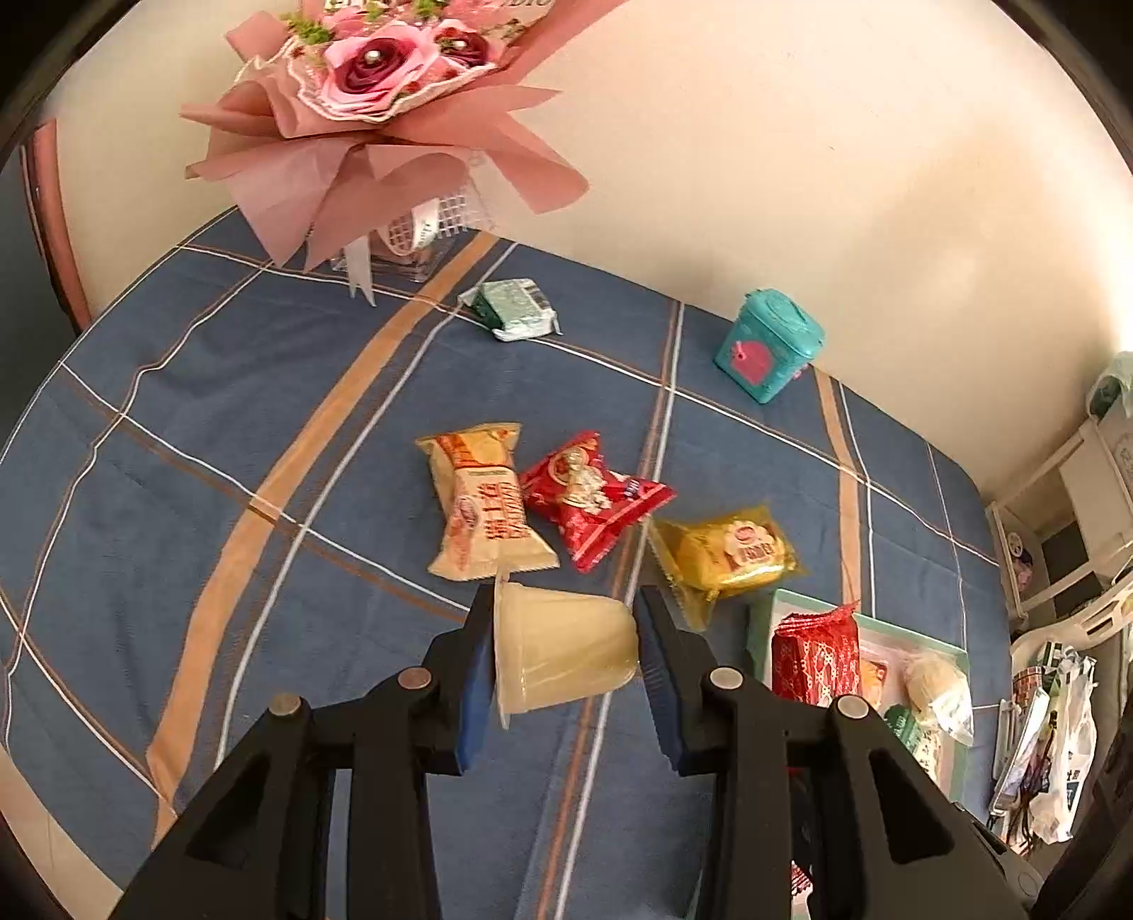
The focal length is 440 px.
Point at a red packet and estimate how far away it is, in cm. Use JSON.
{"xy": [592, 502], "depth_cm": 24.5}
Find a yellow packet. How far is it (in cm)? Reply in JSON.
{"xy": [733, 554], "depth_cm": 23.9}
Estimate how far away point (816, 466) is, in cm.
36.5
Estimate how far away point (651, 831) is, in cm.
18.5
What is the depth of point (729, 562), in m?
0.236
